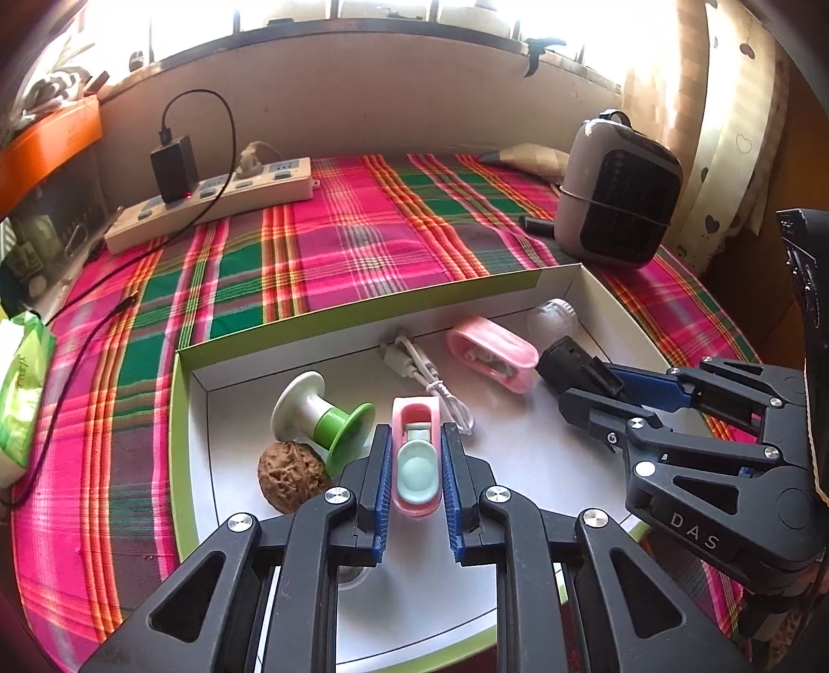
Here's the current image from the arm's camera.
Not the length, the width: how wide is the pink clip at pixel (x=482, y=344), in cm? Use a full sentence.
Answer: In reality, the pink clip at pixel (x=482, y=344) is 2.5 centimetres wide.
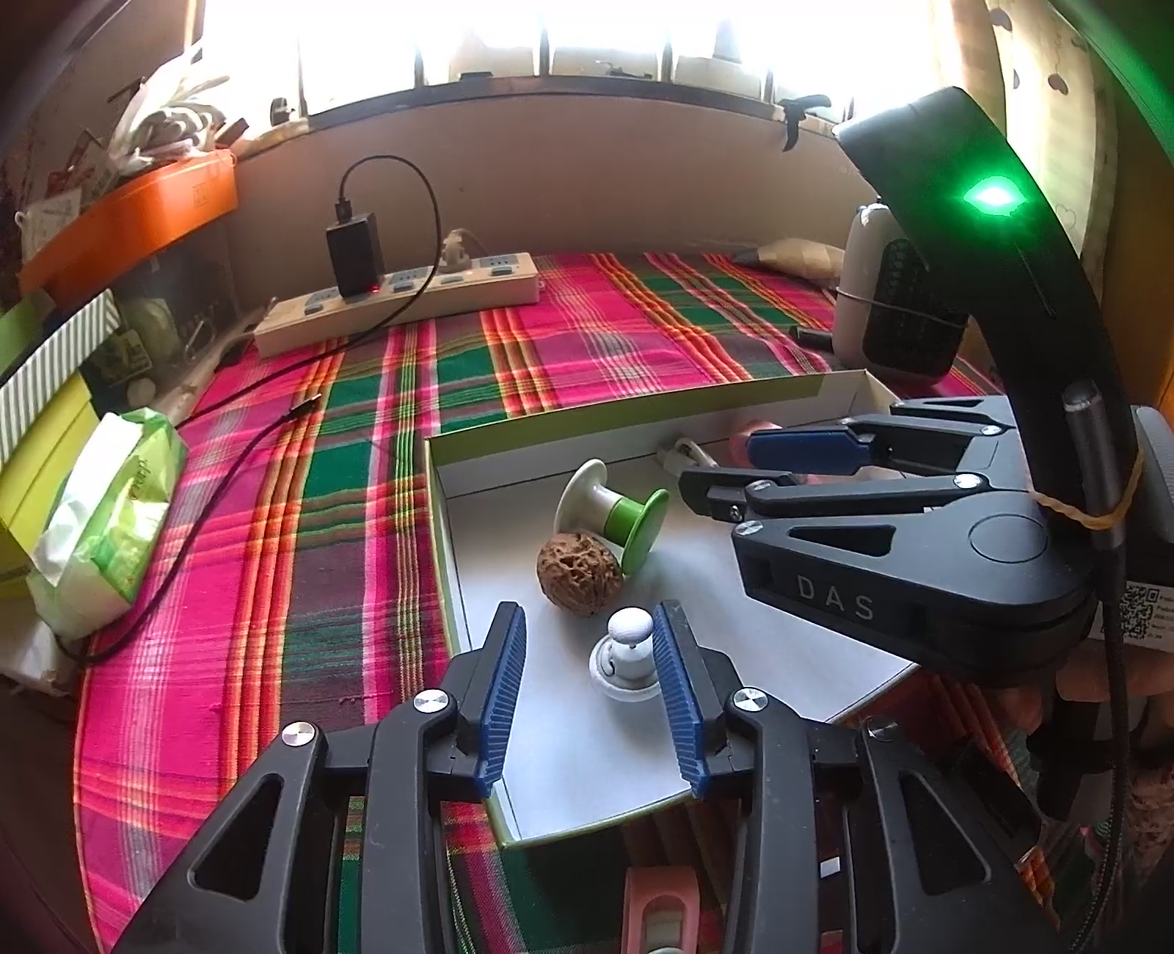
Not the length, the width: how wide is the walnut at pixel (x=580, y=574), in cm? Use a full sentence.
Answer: In reality, the walnut at pixel (x=580, y=574) is 2.8 centimetres wide.
